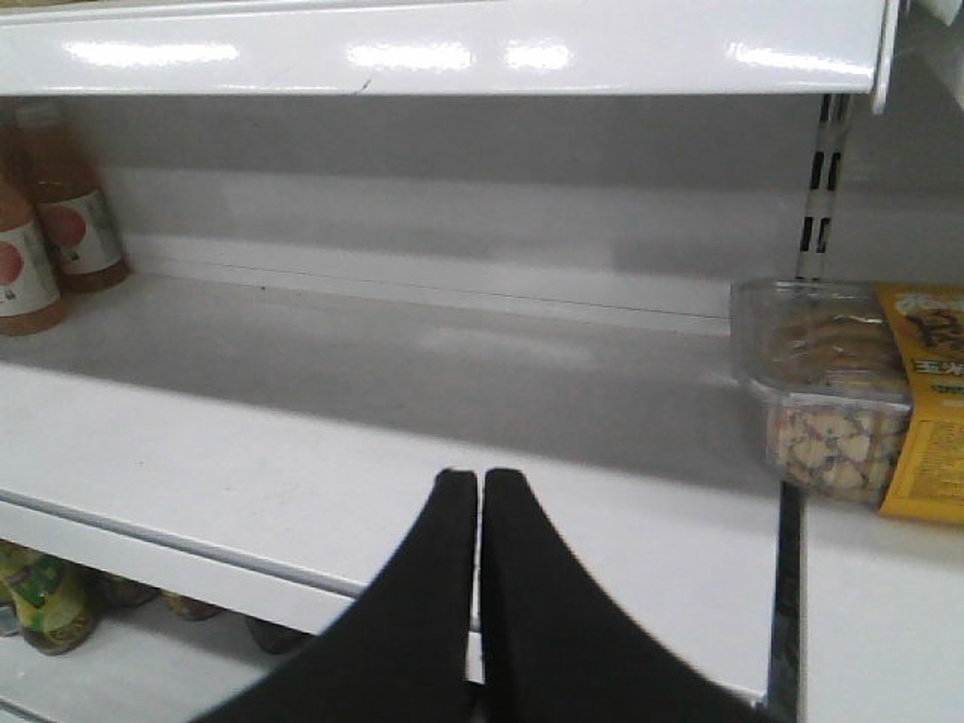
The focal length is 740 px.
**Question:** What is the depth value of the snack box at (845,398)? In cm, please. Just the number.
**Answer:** 39

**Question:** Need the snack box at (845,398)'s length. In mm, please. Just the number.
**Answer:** 154

